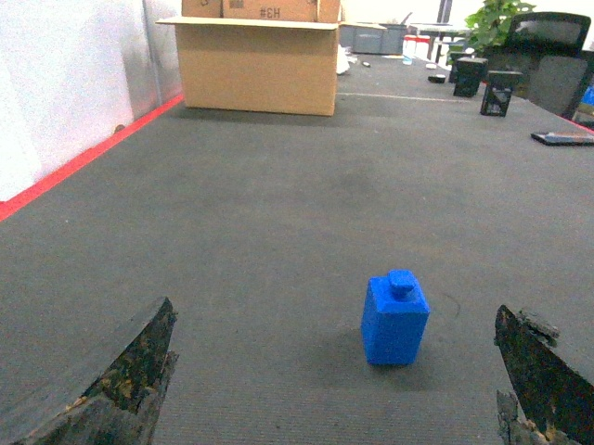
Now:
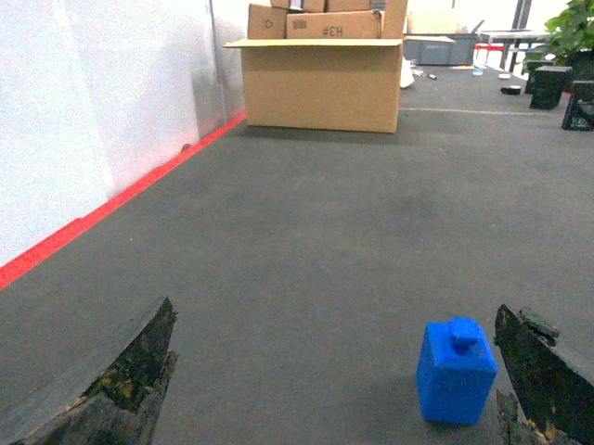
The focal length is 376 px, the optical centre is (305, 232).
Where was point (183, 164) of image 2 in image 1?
[117, 145]
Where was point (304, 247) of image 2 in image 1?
[251, 222]
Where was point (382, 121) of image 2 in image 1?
[321, 105]
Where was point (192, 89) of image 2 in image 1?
[124, 67]
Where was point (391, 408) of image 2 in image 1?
[339, 357]
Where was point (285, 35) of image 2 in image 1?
[221, 14]
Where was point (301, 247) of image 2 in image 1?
[247, 223]
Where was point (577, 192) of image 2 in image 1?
[494, 169]
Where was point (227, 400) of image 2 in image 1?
[184, 364]
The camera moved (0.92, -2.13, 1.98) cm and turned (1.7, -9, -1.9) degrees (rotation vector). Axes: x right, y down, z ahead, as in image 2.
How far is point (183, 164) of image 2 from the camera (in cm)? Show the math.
Match in image 1: (117, 145)
Lens distortion: small
With the camera's turn undone = (117, 145) rotated by (-1.7, 9, 1.9) degrees = (189, 157)
Disparity in y = 157 - 164 = -7 px, too small to triangulate
Estimated depth: about 89.2 cm
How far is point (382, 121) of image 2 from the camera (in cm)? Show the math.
Match in image 1: (321, 105)
Lens distortion: small
With the camera's turn undone = (321, 105) rotated by (-1.7, 9, 1.9) degrees = (385, 117)
Disparity in y = 117 - 121 = -4 px, too small to triangulate
Estimated depth: about 107.4 cm
